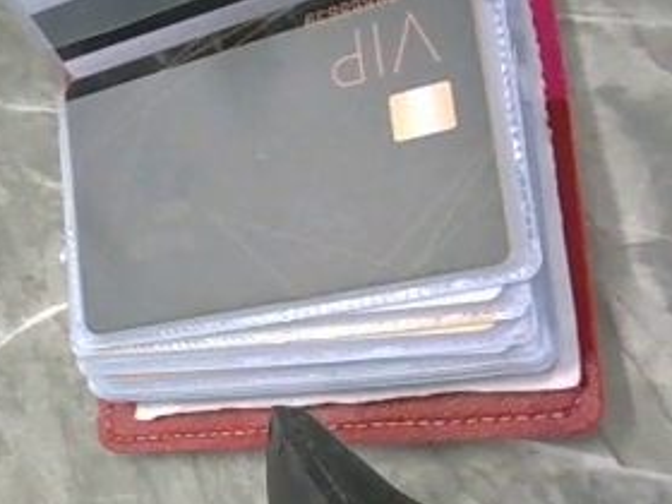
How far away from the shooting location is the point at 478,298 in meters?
0.177

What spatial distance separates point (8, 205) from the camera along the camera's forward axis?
0.798 ft

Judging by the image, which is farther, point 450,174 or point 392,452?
point 392,452

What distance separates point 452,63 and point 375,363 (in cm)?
5.2

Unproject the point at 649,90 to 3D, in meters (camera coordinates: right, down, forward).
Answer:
(0.051, -0.027, 0.190)

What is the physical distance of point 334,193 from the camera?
7.41 inches

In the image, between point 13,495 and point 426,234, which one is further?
point 13,495

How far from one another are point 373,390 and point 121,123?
0.243ft

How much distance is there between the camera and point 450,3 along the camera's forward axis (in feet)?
0.602

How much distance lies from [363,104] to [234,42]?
0.100 feet

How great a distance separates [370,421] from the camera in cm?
19.9

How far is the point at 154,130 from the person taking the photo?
0.677 ft

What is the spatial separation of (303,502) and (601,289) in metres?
0.096

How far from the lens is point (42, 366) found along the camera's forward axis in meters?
0.241

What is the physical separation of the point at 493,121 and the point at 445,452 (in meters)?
0.064

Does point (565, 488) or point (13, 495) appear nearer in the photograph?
point (565, 488)

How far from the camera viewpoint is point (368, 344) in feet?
0.605

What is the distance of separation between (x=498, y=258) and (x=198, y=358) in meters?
0.059

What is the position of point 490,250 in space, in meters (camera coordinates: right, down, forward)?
(0.024, 0.000, 0.176)

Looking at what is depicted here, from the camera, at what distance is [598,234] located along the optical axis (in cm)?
19.3

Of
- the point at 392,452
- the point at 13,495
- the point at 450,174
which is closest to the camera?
the point at 450,174

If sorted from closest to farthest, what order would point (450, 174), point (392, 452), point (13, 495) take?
point (450, 174) → point (392, 452) → point (13, 495)

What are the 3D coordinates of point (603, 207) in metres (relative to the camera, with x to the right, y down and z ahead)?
(0.045, -0.007, 0.192)
